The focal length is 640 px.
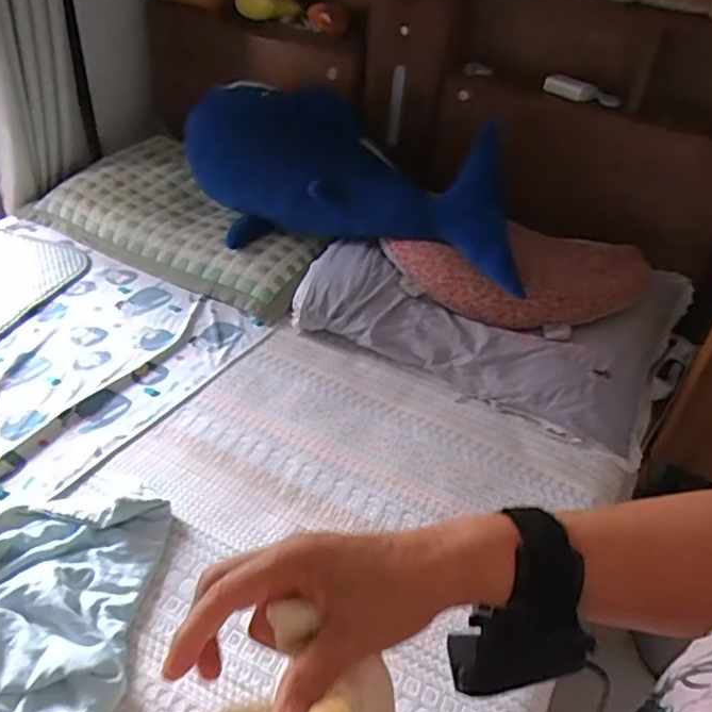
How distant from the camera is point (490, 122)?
1.327 meters

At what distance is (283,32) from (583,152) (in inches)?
28.27

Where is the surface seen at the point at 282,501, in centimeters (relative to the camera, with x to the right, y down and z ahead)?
(-11.3, 22.4, 98.0)

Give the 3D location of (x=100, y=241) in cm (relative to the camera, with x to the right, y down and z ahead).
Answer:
(-58.4, -26.2, 147.7)

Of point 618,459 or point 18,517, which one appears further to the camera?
point 618,459

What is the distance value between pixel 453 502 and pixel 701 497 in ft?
2.239

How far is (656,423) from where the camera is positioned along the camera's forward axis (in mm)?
1283

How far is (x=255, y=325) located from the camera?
4.256 ft

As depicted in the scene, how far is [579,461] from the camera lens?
108.3 cm

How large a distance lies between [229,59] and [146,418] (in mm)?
946

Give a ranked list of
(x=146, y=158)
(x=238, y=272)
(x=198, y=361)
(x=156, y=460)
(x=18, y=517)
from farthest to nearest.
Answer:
(x=146, y=158) > (x=238, y=272) > (x=198, y=361) > (x=156, y=460) > (x=18, y=517)

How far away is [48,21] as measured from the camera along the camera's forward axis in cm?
138.9

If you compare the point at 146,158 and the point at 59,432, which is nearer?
the point at 59,432

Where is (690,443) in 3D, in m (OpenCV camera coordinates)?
(0.692, 0.181, 1.299)

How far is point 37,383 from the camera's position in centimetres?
112.7

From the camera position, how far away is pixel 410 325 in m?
1.197

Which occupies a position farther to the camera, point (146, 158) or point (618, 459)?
point (146, 158)

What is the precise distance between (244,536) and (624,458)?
2.143 feet

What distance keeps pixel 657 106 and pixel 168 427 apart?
109.0 cm

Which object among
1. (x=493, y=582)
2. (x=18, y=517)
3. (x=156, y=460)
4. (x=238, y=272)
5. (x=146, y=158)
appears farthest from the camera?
(x=146, y=158)

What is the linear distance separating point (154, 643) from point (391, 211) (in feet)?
2.779

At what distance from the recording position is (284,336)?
4.220ft

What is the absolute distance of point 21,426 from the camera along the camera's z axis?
1.048 meters
